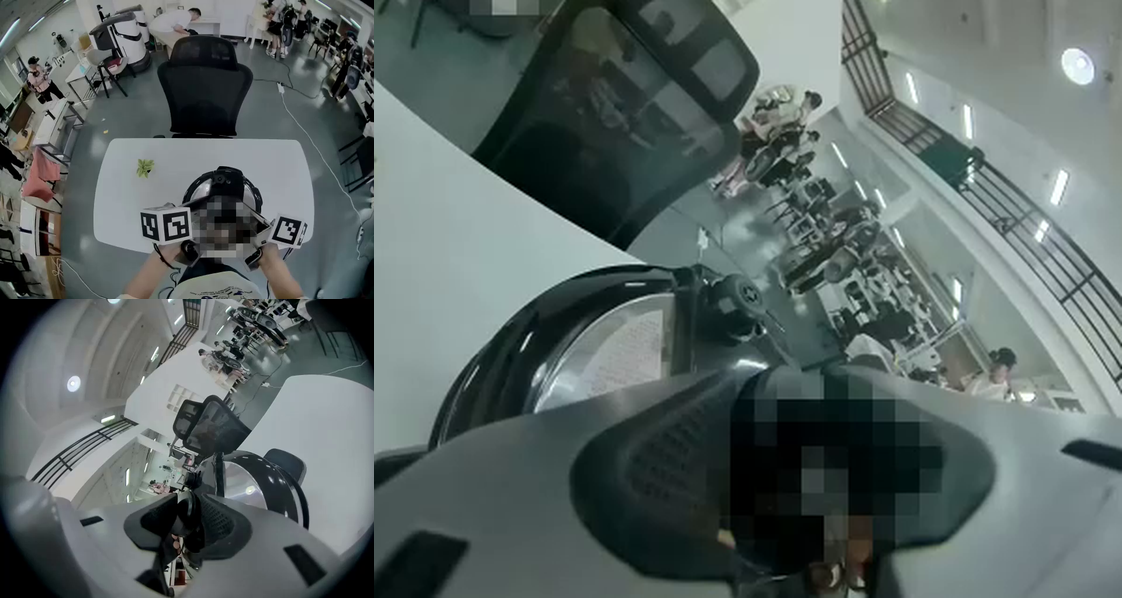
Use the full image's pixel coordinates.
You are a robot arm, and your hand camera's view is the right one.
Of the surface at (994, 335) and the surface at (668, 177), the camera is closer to the surface at (668, 177).
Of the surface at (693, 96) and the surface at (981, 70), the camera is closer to the surface at (693, 96).
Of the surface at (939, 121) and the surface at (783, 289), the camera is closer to the surface at (783, 289).
